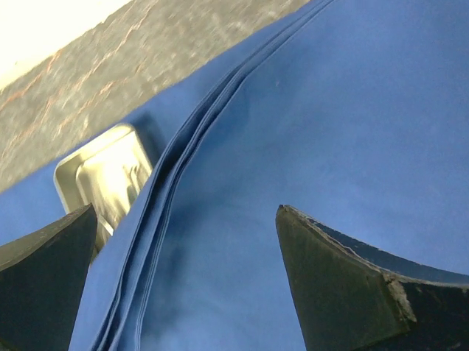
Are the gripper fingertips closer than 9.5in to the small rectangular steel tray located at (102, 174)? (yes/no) Yes.
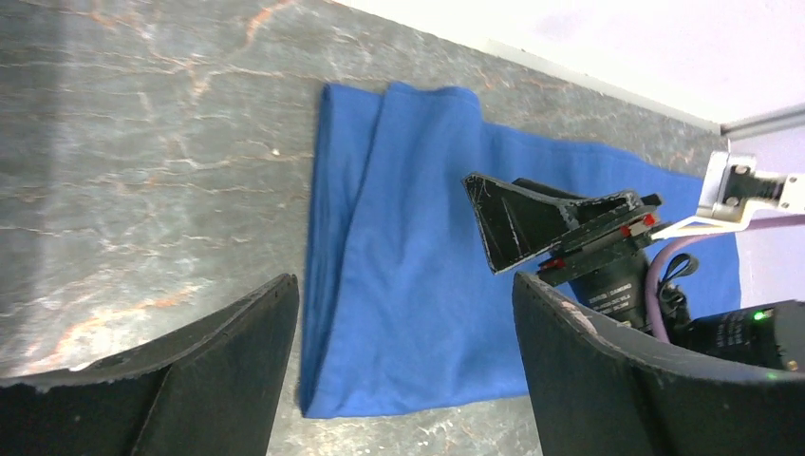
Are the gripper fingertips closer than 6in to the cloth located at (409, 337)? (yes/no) No.
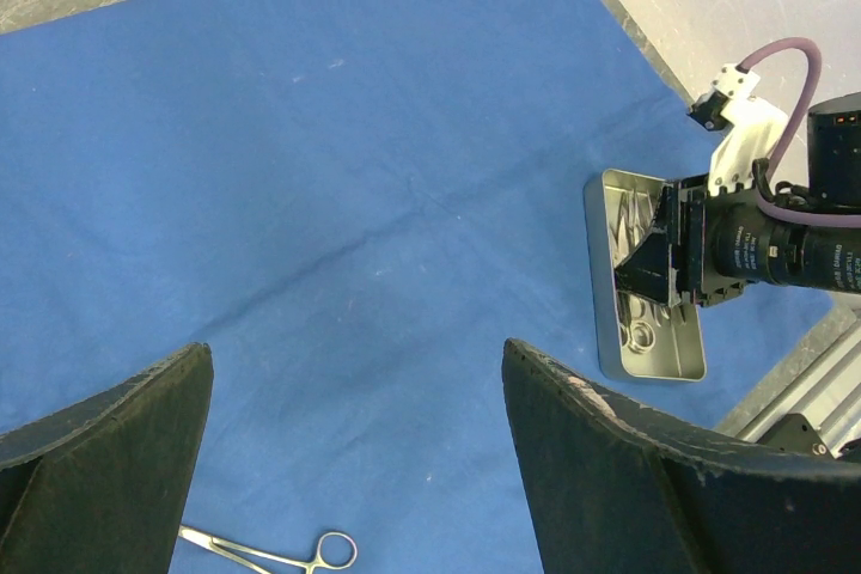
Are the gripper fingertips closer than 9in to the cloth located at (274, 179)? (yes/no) No.
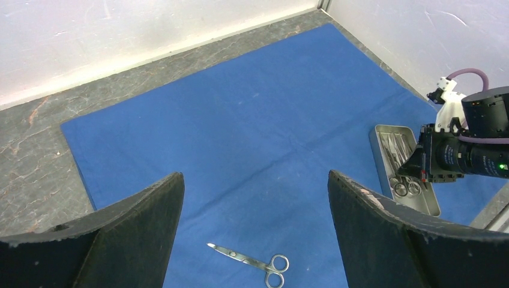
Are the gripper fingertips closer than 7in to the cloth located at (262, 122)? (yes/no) No.
